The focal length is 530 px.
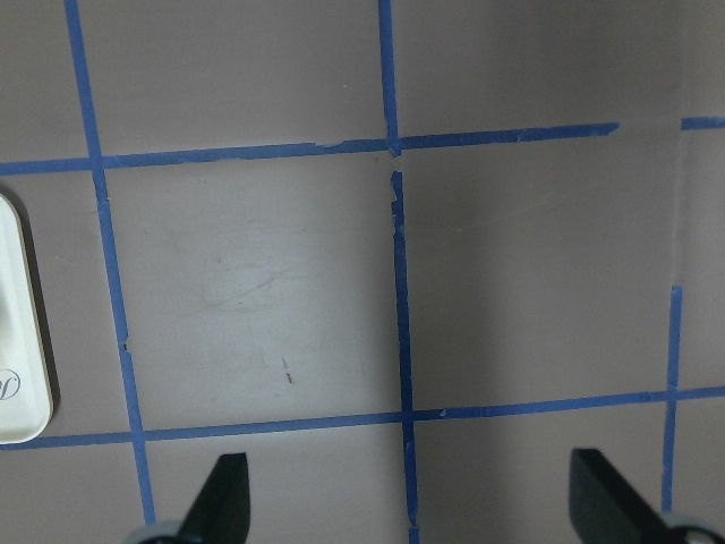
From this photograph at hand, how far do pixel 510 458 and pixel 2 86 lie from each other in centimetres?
53.1

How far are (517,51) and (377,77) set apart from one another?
4.43 inches

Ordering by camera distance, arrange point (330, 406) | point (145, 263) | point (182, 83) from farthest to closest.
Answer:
point (330, 406), point (145, 263), point (182, 83)

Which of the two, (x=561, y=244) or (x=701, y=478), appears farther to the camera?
(x=701, y=478)

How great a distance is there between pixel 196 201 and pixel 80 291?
126mm

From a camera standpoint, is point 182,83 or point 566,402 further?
point 566,402

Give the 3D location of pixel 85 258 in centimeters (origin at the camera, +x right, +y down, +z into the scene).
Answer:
(-23.4, -1.3, 43.8)

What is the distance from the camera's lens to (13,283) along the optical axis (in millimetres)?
436

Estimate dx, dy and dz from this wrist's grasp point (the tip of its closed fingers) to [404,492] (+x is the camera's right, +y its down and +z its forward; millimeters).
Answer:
(24, 146, 329)

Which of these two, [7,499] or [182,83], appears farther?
[7,499]

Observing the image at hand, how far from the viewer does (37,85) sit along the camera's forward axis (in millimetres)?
410

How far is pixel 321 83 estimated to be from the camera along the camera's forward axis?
0.417 m

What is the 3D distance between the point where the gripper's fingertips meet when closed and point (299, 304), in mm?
301

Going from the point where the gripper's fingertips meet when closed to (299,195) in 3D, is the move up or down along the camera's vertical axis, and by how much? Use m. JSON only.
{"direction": "up", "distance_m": 0.122}

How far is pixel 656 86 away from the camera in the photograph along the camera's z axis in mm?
426

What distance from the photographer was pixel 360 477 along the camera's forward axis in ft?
1.591

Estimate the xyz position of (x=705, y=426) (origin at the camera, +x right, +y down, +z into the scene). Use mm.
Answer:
(316, 142, 487)

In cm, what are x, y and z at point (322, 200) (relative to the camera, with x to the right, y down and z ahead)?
(-3.6, -6.1, 43.5)

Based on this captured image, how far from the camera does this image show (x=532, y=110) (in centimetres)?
42.6

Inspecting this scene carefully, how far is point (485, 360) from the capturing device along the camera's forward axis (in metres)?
0.467

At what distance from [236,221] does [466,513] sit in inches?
13.50

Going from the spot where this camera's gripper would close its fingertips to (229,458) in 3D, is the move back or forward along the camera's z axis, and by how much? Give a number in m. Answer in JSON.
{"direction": "back", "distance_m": 0.019}

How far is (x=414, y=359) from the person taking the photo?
18.29 inches

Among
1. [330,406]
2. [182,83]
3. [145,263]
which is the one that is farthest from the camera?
[330,406]

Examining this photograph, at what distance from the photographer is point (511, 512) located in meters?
0.497

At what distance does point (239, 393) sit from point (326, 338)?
0.305 feet

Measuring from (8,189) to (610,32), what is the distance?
1.641 feet
